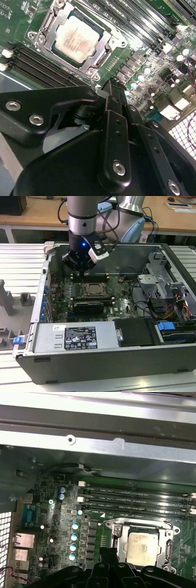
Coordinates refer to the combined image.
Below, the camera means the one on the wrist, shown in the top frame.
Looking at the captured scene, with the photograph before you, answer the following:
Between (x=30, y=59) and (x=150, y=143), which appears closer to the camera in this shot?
(x=150, y=143)

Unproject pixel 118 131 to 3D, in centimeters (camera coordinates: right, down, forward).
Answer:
(1.1, 1.8, 8.3)

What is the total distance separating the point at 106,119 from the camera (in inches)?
3.56

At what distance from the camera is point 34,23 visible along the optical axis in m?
0.19

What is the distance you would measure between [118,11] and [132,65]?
0.207 feet

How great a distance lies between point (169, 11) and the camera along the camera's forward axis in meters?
0.15

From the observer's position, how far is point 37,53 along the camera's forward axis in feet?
0.67

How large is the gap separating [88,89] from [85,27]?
97 millimetres

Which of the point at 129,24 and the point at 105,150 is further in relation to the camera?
the point at 129,24

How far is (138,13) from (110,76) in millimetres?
81

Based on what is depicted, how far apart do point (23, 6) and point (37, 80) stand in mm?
88

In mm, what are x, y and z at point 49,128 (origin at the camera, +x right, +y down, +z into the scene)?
(-21, 13, 71)

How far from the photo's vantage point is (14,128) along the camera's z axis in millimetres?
66

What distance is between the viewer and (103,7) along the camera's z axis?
17.3 cm

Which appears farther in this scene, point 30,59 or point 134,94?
point 134,94

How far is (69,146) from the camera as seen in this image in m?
0.07

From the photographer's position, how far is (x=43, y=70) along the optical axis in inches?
8.42
